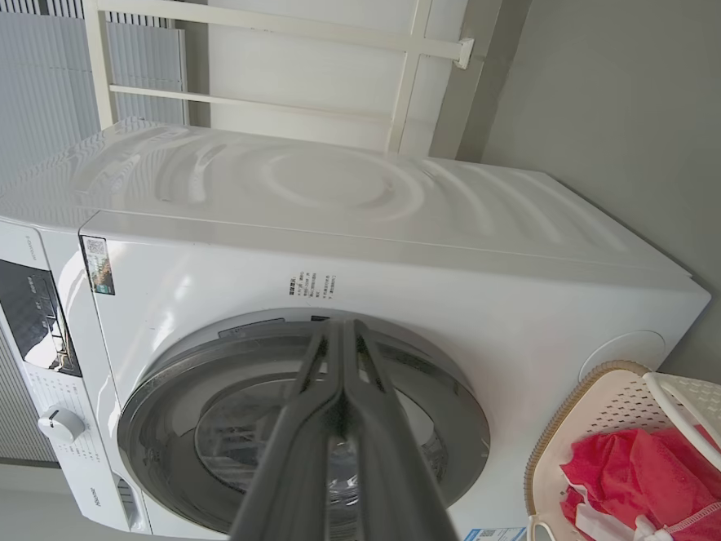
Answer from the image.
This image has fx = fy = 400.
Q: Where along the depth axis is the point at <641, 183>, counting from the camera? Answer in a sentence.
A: Measured from the camera, the point at <641, 183> is 68.0 cm away.
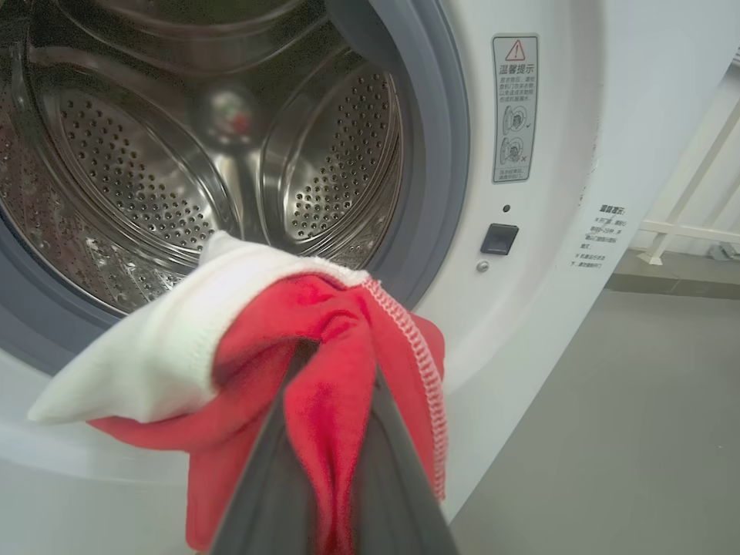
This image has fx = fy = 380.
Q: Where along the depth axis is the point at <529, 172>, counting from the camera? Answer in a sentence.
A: Measured from the camera, the point at <529, 172> is 26.2 cm away.
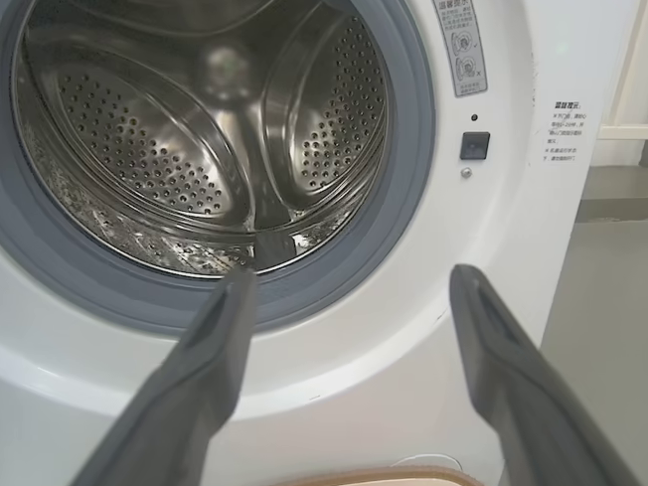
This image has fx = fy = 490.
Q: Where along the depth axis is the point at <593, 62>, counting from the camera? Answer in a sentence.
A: Measured from the camera, the point at <593, 62> is 34.3 cm away.
